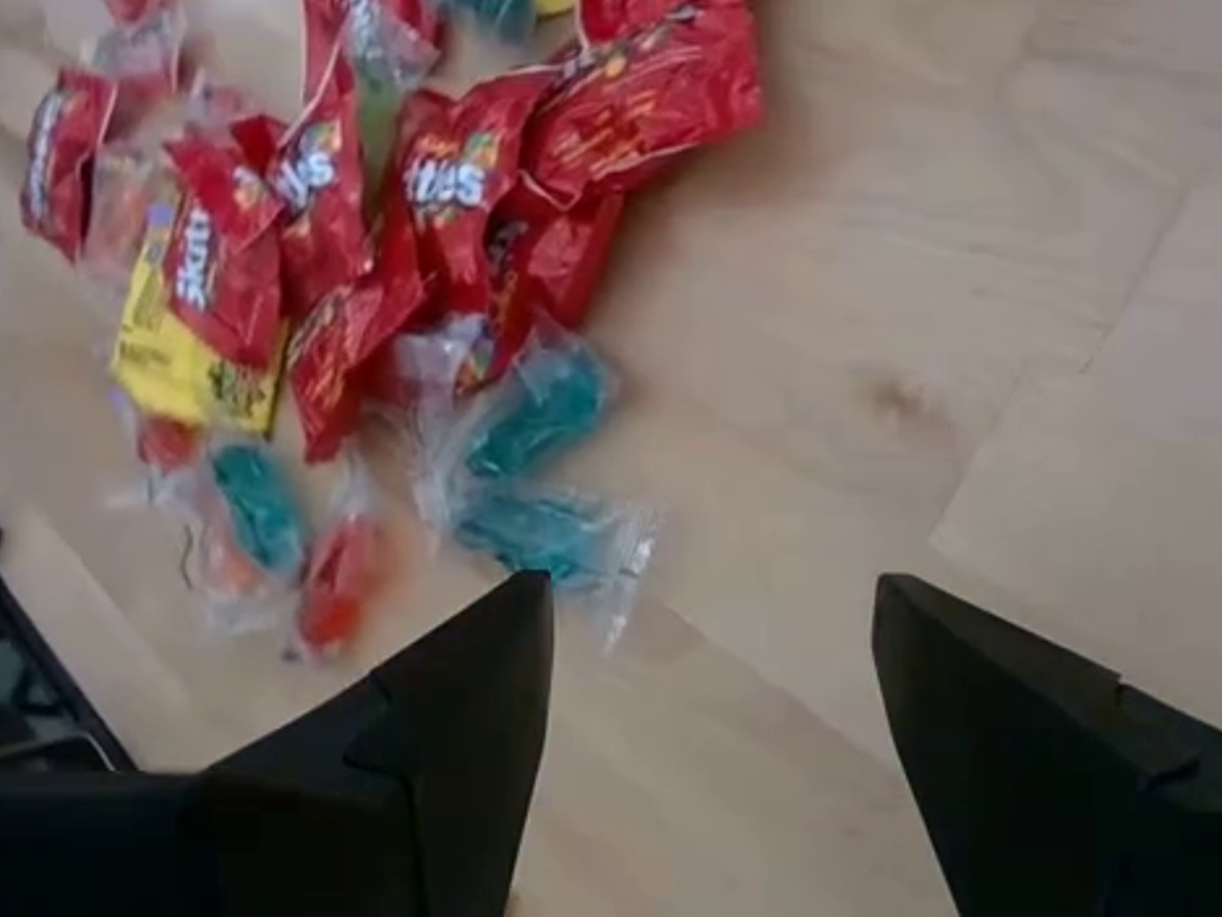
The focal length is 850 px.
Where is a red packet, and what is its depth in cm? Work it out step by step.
Position in the image: (74, 111)
Opposite edges: (44, 237), (83, 72)
Span in pixels = √((83 - 44)² + (237 - 72)²) = 170 px
Actual span ≈ 7.5 cm
Depth = focal length × actual span / span in pixels = 850 × 7.5 / 170 = 37.5 cm
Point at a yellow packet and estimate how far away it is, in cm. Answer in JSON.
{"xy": [184, 382], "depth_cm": 30.8}
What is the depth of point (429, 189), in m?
0.245
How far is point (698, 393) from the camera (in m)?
0.218
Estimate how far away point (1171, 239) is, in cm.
16.7
